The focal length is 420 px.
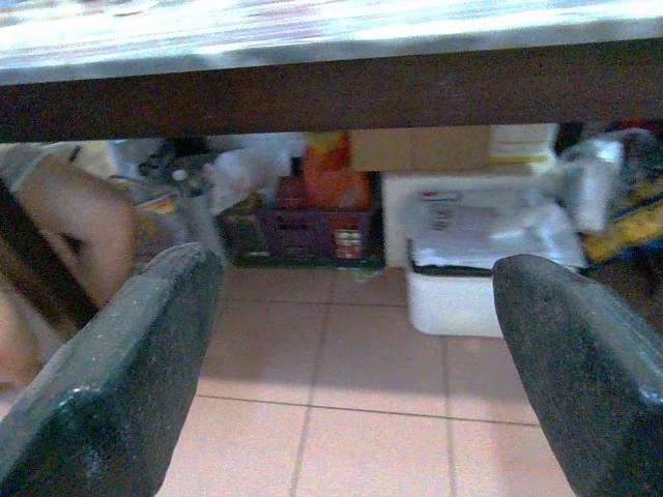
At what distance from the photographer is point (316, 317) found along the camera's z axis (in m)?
1.044

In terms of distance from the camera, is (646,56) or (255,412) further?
(255,412)

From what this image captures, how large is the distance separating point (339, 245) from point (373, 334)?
270 mm

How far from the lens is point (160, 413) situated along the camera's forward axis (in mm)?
68

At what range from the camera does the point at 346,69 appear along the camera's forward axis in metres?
0.358

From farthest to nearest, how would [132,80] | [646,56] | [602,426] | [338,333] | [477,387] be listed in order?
[338,333]
[477,387]
[132,80]
[646,56]
[602,426]

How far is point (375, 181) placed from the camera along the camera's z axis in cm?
105.8

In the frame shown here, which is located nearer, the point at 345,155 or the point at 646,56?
the point at 646,56

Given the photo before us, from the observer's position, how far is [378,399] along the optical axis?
86.9cm

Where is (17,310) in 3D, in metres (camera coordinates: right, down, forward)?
(-0.550, 0.118, 0.734)

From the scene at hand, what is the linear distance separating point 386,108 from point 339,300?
73.4cm

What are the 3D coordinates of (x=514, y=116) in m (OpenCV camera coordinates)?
(0.169, -0.117, 0.390)

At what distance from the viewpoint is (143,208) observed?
921 mm

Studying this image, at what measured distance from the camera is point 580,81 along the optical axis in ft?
1.131

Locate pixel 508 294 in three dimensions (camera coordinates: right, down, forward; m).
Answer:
(0.040, 0.012, 0.096)

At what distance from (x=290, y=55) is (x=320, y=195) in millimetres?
711

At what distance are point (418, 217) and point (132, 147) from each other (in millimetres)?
713

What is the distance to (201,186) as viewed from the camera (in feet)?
3.475

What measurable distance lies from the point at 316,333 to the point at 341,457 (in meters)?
0.287

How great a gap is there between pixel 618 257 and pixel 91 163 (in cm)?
126.8

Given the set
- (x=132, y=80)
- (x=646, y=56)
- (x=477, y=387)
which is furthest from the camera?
(x=477, y=387)

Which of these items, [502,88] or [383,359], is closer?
[502,88]

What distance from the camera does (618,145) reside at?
0.886 metres
